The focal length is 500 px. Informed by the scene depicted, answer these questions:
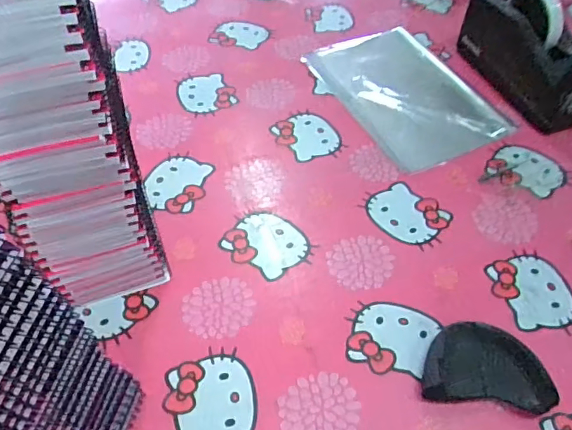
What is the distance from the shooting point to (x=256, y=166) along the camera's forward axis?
57.9cm

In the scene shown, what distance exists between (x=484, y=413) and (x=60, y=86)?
39.7 centimetres

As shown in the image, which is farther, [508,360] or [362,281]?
[362,281]

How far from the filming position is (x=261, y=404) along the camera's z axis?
0.41m

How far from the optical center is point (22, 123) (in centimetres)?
32.1

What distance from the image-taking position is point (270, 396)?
419 mm

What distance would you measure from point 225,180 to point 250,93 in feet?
0.51

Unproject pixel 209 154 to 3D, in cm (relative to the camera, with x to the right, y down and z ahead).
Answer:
(-9.1, -7.2, 58.9)

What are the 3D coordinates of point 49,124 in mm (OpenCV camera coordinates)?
(-156, -60, 329)

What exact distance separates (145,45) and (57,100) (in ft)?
1.46

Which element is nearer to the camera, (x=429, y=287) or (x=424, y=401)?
(x=424, y=401)

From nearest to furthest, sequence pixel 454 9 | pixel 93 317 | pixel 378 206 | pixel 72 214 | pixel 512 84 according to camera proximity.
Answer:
pixel 72 214, pixel 93 317, pixel 378 206, pixel 512 84, pixel 454 9

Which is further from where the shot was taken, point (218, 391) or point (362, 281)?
point (362, 281)

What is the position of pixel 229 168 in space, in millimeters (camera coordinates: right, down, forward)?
(-65, -53, 576)

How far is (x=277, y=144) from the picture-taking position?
23.73 inches

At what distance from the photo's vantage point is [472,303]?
1.566 ft

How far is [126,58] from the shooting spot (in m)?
0.70

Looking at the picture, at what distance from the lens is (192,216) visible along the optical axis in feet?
1.76

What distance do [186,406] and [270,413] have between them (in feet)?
0.23

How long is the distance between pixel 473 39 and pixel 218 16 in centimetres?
38.0

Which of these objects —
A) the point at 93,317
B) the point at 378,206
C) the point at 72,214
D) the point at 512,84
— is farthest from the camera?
the point at 512,84

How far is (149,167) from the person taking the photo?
0.57 metres

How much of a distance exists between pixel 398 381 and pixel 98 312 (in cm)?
27.6
